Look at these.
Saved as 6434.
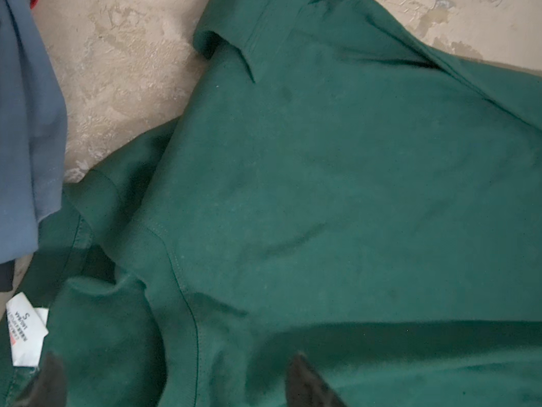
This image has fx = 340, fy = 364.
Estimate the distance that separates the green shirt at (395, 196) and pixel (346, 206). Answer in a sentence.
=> The vector from the green shirt at (395, 196) to pixel (346, 206) has a length of 4.7 cm.
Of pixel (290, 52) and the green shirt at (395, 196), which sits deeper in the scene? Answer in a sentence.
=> Seen from the camera, of pixel (290, 52) and the green shirt at (395, 196) the further one is the green shirt at (395, 196).
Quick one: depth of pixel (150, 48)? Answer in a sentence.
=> In camera coordinates, pixel (150, 48) has a depth of 22.4 cm.
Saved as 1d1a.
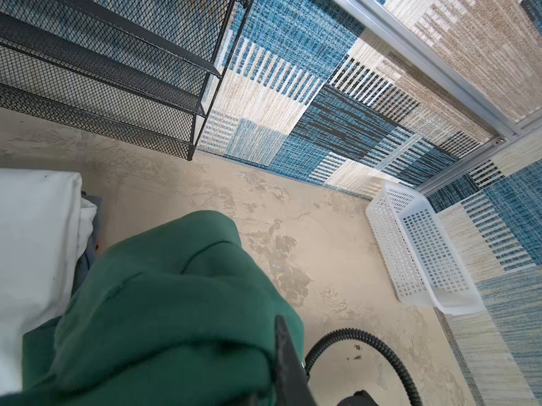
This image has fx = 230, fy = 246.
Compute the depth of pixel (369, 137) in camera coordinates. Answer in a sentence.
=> The z-distance from the camera to pixel (369, 137) is 61.9 cm.
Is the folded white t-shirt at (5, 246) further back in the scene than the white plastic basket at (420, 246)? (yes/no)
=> no
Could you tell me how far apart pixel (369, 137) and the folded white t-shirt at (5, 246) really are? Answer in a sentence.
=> The 3D distance between pixel (369, 137) and the folded white t-shirt at (5, 246) comes to 69.9 cm.
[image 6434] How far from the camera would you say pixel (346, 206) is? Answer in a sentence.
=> Pixel (346, 206) has a depth from the camera of 29.0 cm.
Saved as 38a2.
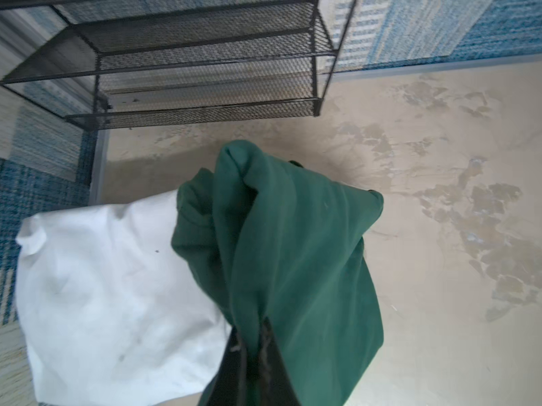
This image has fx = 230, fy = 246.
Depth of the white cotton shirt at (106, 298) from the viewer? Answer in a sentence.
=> From where the picture was taken, the white cotton shirt at (106, 298) is about 24.9 cm away.
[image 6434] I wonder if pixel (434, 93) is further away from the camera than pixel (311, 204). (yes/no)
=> yes
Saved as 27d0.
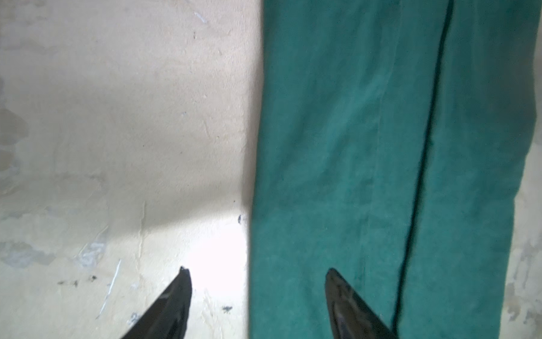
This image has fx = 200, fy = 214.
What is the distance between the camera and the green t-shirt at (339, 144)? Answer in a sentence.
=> The green t-shirt at (339, 144) has a depth from the camera of 15.8 cm.
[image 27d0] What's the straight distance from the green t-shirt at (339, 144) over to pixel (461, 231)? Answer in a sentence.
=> A string stretched from the green t-shirt at (339, 144) to pixel (461, 231) would measure 15.1 cm.
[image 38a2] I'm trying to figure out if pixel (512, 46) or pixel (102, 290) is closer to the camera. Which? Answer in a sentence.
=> When pixel (512, 46) and pixel (102, 290) are compared by distance to the camera, the closer is pixel (102, 290).
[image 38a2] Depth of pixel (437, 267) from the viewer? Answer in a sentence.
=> Pixel (437, 267) has a depth from the camera of 33.1 cm.
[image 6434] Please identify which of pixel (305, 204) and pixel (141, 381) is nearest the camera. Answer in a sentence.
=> Of pixel (305, 204) and pixel (141, 381), the one in front from the camera's view is pixel (141, 381).
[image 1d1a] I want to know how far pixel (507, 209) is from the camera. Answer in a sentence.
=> From where the picture was taken, pixel (507, 209) is about 62.7 cm away.
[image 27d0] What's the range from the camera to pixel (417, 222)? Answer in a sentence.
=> The estimated depth of pixel (417, 222) from the camera is 18.6 cm.
